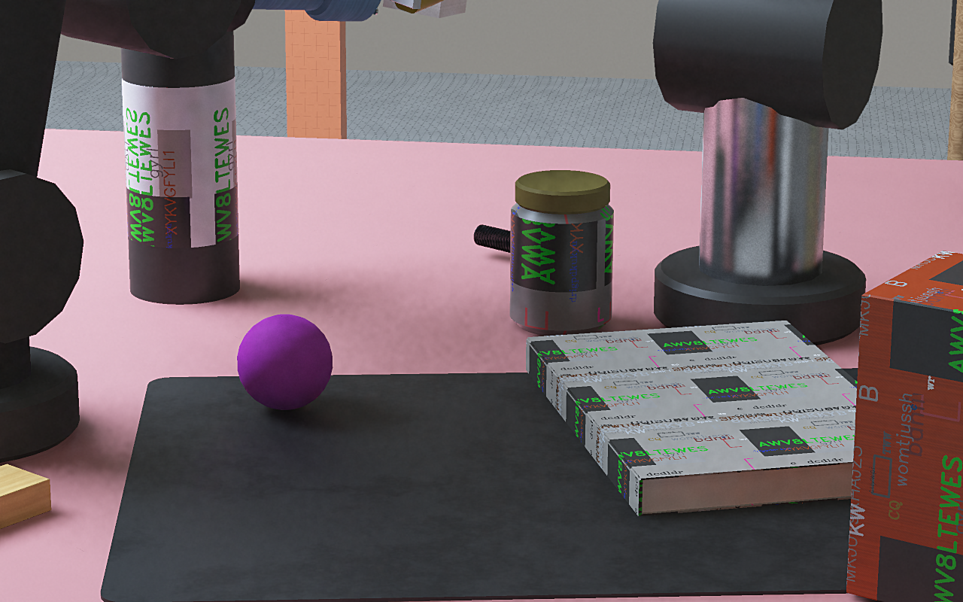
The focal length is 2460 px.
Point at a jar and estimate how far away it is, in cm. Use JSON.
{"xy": [561, 253], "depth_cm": 158.7}
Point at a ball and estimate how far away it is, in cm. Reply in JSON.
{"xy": [284, 362], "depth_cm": 143.1}
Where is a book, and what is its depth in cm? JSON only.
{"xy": [705, 413], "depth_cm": 139.7}
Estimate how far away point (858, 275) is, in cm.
162.4
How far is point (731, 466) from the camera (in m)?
1.317
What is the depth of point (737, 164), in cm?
158.4
